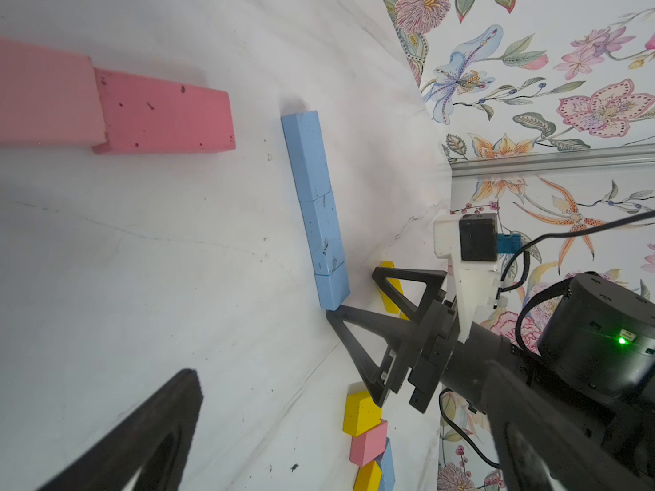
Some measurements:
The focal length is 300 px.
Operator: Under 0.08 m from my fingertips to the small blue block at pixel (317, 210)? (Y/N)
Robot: N
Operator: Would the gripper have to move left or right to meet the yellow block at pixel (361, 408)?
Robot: right
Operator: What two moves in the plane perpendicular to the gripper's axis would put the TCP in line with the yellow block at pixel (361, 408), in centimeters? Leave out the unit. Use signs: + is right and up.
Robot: [1.7, -19.7]
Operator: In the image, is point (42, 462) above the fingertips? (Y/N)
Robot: N
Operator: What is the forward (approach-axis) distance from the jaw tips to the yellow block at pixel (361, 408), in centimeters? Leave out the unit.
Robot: 11.8
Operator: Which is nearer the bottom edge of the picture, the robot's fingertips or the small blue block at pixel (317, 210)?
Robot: the robot's fingertips
